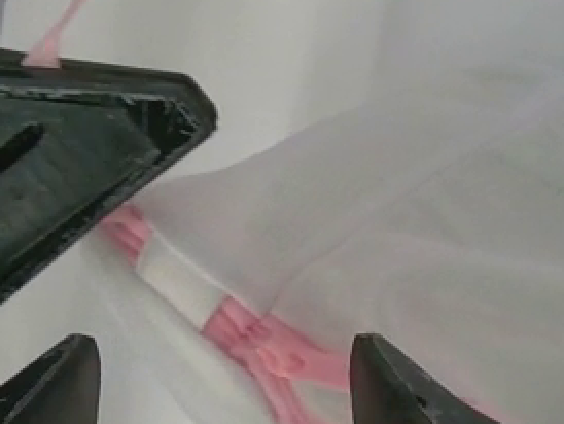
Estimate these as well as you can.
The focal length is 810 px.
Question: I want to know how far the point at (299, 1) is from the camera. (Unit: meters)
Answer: 0.403 m

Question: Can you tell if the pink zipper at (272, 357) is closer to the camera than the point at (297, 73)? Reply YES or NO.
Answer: YES

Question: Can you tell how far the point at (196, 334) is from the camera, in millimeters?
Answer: 183 mm

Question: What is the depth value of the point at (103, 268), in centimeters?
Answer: 19.3 cm

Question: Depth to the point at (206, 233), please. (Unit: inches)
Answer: 7.5 in

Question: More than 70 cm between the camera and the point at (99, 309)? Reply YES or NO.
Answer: NO

